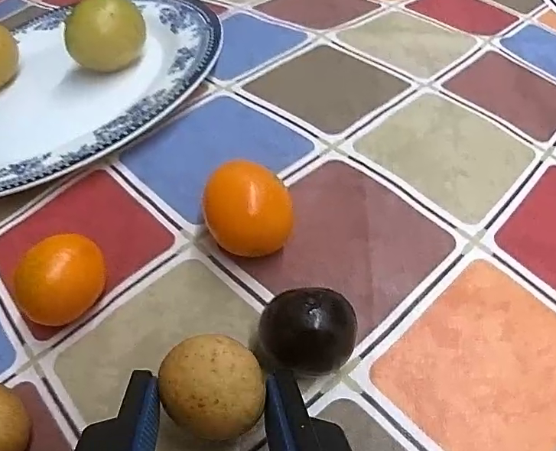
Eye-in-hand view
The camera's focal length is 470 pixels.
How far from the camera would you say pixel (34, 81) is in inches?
10.7
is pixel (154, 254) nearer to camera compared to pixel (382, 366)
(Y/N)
N
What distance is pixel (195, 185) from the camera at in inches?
7.8
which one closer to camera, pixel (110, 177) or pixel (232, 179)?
pixel (232, 179)
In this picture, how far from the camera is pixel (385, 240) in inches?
6.9
